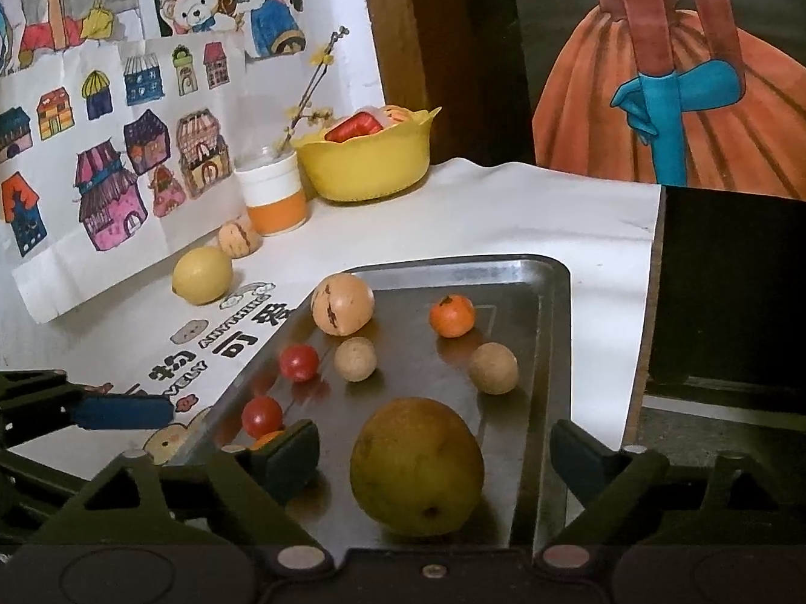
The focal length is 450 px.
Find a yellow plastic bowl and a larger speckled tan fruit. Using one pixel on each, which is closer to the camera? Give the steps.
Yellow plastic bowl: at (380, 164), depth ≈ 53.7 cm
Larger speckled tan fruit: at (417, 459), depth ≈ 14.8 cm
Comparison: 14.8 < 53.7
Closer to the camera: larger speckled tan fruit
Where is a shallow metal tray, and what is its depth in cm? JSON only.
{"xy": [521, 295], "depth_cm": 31.9}
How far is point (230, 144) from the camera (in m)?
0.508
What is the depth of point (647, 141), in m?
0.726
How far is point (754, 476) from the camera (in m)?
0.070
